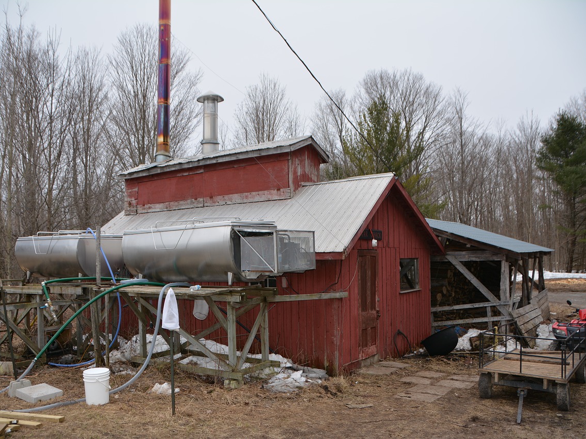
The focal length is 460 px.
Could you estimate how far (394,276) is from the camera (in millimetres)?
11146

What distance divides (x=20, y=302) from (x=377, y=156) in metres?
20.6

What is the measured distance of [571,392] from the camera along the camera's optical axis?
25.9ft

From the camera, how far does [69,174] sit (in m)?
21.1

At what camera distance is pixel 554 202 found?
3539 cm

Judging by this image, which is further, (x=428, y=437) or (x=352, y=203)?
(x=352, y=203)

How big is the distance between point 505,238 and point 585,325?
8575 mm

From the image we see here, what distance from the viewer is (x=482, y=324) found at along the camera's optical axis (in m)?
14.4

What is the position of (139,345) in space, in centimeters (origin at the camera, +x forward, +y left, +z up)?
(935, 313, -257)

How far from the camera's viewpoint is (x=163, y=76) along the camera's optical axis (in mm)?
15760

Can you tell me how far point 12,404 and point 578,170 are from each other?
32.6 m

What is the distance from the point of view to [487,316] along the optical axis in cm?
1262

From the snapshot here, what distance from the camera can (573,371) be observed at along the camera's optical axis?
7.10m

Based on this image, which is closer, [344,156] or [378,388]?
[378,388]

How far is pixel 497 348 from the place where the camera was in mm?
11079

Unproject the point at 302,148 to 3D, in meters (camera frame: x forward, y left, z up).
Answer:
(11.19, -0.22, 1.72)

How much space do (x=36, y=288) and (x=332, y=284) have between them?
614cm

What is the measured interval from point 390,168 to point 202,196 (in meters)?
16.6

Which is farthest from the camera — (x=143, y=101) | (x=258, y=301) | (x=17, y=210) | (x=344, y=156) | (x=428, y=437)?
(x=344, y=156)

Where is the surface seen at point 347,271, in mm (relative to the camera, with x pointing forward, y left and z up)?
(9177, -1074, -1035)

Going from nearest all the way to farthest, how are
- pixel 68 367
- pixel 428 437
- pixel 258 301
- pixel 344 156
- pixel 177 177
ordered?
pixel 428 437
pixel 258 301
pixel 68 367
pixel 177 177
pixel 344 156

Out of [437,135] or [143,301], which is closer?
[143,301]

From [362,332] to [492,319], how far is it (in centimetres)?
467
